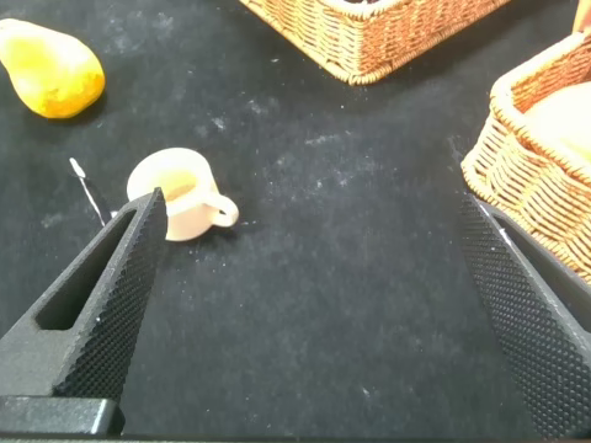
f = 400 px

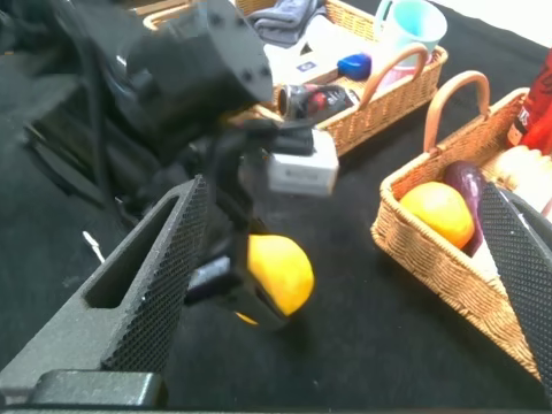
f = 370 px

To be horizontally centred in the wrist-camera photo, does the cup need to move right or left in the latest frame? Left.
